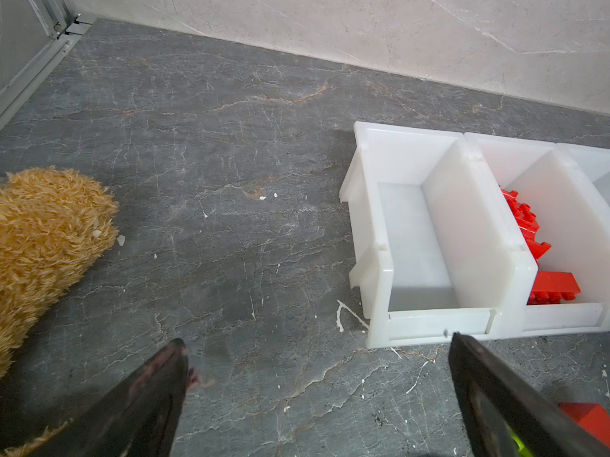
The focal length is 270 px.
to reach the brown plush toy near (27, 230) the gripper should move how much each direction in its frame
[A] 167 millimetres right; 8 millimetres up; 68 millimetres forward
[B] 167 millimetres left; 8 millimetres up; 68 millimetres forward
B
